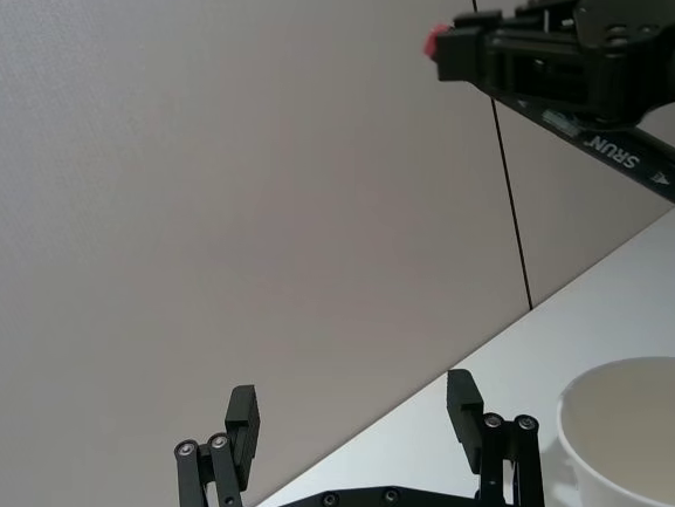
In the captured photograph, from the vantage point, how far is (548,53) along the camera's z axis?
0.141 meters

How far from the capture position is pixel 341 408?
389 mm

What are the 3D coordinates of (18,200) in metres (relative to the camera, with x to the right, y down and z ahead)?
(-0.181, -0.030, 0.257)

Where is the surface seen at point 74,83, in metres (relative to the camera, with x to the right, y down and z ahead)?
(-0.154, -0.099, 0.263)

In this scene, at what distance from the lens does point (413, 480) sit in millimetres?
340

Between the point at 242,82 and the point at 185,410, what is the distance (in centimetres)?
23.0

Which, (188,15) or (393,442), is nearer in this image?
(188,15)

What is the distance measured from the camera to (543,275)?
0.506 metres

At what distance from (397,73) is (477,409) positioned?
0.292 m

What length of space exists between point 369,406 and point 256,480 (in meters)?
0.109

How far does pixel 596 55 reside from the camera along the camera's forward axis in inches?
5.05

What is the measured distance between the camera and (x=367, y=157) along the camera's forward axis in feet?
1.219

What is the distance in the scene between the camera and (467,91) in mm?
416

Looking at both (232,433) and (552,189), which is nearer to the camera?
(232,433)

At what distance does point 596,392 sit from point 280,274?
0.702 ft

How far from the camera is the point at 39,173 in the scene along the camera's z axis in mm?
260

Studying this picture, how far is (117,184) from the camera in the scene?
0.282 metres

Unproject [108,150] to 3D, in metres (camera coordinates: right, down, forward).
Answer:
(-0.140, -0.063, 0.277)

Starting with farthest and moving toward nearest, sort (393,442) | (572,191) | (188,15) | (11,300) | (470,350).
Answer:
(572,191) → (470,350) → (393,442) → (188,15) → (11,300)

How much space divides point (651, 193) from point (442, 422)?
0.445m

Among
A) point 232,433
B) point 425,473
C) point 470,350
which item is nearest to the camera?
point 232,433

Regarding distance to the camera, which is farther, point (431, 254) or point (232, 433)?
point (431, 254)

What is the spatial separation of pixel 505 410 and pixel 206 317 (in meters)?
0.252
